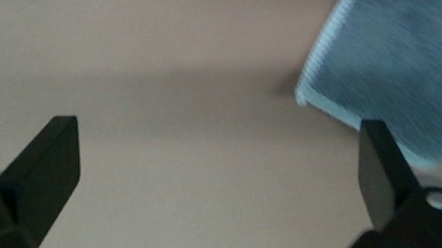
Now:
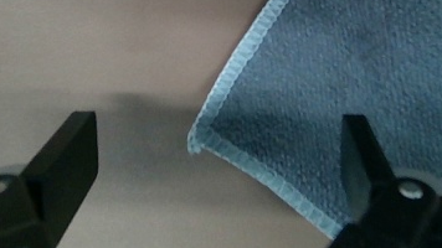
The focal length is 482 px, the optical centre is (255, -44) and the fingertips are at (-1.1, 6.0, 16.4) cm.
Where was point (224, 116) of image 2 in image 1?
[319, 78]
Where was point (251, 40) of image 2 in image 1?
[333, 25]
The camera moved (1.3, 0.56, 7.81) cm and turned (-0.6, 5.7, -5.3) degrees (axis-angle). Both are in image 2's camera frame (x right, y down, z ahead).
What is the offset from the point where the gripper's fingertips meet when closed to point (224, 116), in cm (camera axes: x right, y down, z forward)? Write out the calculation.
Match in image 1: (319, 78)
Lens distortion: small
Corrected for the turn = (319, 78) rotated by (0.6, -5.7, 5.3) degrees = (259, 75)
Disparity in y = 75 - 116 = -41 px
Pixels from centre = 75 - (-44) = 119 px
Depth = (focal length * move down - pixels from centre * move ahead) / disparity = (482 * 0.56 - 119 * 7.81) / (-41) = (269.92 - 929.39) / (-41) = -659.47 / (-41) = 16.1 cm
Right of the camera = (x - centre x) * depth / focal length = (224 - 255) * 16.1 / 482 = -1.0 cm
Down from the camera = (y - centre y) * depth / focal length = (116 - (-44)) * 16.1 / 482 = 5.3 cm
Offset = (right, down, depth) - fingertips = (-1.0, 5.3, 16.1) - (-1.1, 6.0, 16.4) = (0.1, -0.7, -0.3) cm
Between the fingers? yes
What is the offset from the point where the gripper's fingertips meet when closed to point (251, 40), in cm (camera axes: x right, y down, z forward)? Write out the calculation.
Match in image 1: (333, 25)
Lens distortion: small
Corrected for the turn = (333, 25) rotated by (0.6, -5.7, 5.3) degrees = (278, 24)
Disparity in x = 278 - 251 = 27 px
Pixels from centre = 278 - 255 = 23 px
Depth = (focal length * move right - pixels from centre * move ahead) / disparity = (482 * 1.3 - 23 * 7.81) / 27 = (626.6 - 179.63) / 27 = 446.97 / 27 = 16.6 cm
Right of the camera = (x - centre x) * depth / focal length = (251 - 255) * 16.6 / 482 = -0.1 cm
Down from the camera = (y - centre y) * depth / focal length = (40 - (-44)) * 16.6 / 482 = 2.9 cm
Offset = (right, down, depth) - fingertips = (-0.1, 2.9, 16.6) - (-1.1, 6.0, 16.4) = (1.0, -3.1, 0.2) cm
Between the fingers? no
